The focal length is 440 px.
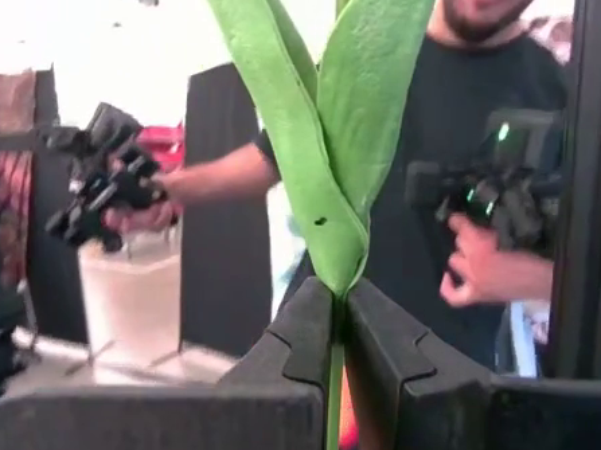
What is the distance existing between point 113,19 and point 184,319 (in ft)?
9.117

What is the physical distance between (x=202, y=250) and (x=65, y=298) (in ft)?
3.028

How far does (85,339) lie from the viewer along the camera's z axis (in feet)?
8.728

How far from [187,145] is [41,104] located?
0.825 m

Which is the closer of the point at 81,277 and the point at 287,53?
the point at 287,53

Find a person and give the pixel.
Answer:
[491, 267]

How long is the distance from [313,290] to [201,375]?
2.564 meters

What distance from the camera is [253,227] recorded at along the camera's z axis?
7.493 ft

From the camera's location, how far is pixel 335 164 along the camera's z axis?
3.71 inches

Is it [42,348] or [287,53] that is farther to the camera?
[42,348]

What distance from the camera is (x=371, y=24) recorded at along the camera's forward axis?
0.087m

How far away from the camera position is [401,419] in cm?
6.0

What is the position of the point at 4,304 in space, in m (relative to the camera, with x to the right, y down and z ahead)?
(-0.546, 0.146, 0.792)

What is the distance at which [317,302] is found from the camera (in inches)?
3.44

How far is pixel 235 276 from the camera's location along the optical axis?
2418 mm

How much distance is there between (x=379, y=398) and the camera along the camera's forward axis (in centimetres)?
6.9

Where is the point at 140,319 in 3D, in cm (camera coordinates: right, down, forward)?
(-120.0, 70.5, 324.9)

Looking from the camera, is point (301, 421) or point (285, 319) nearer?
point (301, 421)
